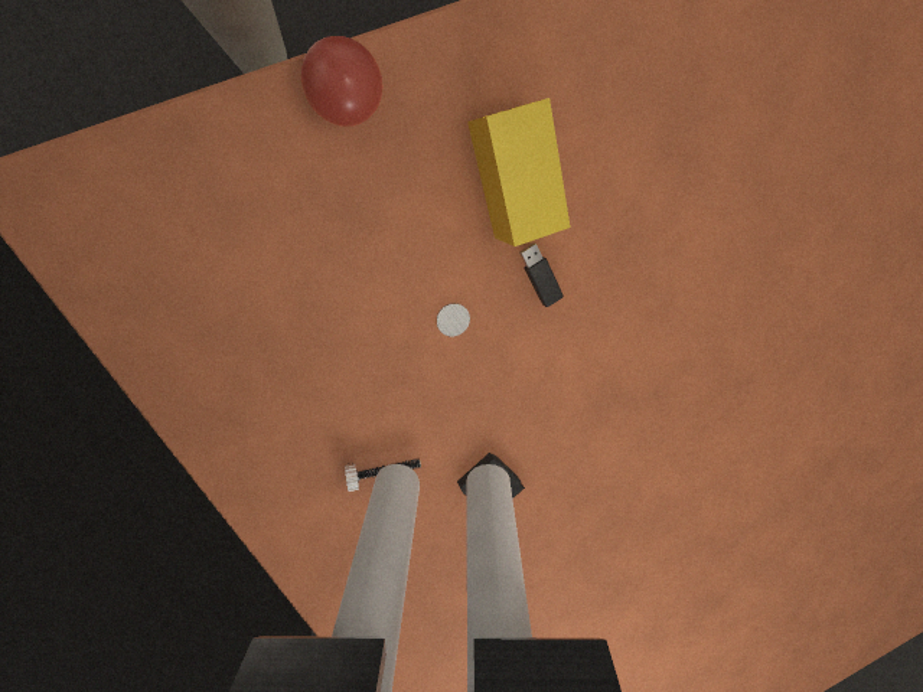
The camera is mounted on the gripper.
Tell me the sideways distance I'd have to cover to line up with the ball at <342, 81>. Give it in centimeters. About 5.2 centimeters to the left.
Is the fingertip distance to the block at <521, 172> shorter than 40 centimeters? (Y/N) Y
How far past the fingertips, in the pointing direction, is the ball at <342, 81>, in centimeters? 14.4 centimeters from the fingertips.
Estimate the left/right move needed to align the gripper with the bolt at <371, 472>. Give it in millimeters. That's 61 millimeters to the left.
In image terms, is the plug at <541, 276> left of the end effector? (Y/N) N
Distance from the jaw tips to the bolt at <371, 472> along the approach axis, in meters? It's 0.171 meters.
